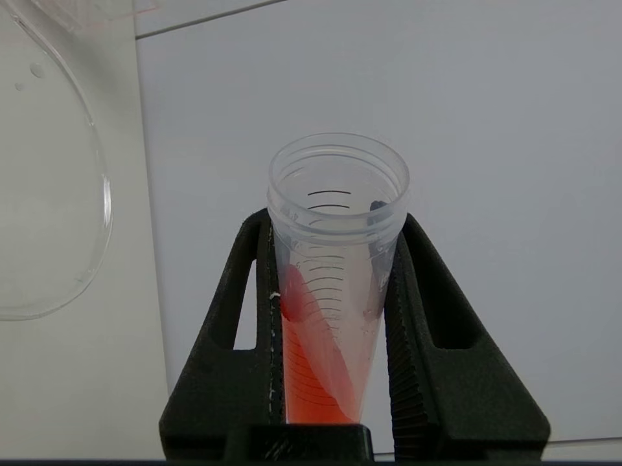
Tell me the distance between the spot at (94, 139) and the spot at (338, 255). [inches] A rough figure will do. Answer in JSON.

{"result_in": 11}

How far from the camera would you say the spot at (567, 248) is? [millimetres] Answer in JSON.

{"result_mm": 327}

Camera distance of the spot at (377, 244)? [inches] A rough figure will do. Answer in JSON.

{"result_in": 4}

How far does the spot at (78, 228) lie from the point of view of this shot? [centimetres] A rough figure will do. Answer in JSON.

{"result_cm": 27}

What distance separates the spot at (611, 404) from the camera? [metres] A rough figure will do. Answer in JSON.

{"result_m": 0.31}

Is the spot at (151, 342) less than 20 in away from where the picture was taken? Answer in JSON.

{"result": true}

